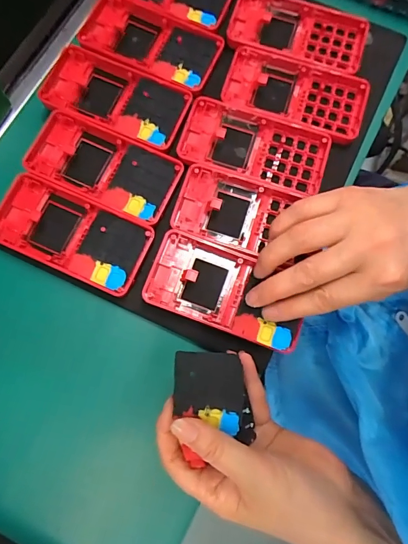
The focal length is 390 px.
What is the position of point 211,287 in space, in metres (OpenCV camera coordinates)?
(0.006, 0.013, 0.310)

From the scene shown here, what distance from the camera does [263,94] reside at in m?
0.36

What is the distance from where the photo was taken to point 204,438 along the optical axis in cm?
24.1

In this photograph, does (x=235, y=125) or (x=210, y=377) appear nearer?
(x=210, y=377)

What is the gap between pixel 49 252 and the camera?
317 millimetres

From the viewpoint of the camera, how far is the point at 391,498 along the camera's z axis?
21.4 centimetres

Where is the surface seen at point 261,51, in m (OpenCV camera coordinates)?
(0.052, -0.199, 0.350)

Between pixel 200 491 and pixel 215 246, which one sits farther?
pixel 215 246

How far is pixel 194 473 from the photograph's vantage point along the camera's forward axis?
0.832 feet

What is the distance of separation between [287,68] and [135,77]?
13.8 centimetres

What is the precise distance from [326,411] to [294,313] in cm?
13.2

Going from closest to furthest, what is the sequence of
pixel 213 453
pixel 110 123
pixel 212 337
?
pixel 213 453
pixel 212 337
pixel 110 123

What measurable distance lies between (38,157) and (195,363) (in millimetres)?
219

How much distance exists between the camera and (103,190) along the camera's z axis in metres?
0.32

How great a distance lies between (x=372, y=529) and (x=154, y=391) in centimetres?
24.8

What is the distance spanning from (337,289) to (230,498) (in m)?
0.15

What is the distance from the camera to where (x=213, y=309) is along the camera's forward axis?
305 millimetres

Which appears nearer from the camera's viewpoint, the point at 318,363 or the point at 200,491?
the point at 200,491

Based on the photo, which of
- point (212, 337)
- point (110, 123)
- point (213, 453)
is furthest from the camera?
point (110, 123)

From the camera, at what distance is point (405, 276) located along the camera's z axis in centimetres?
23.9

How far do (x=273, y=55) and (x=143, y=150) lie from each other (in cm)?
14.9

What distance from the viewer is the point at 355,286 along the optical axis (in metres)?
0.25

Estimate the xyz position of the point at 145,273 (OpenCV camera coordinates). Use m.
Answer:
(-0.047, 0.001, 0.312)
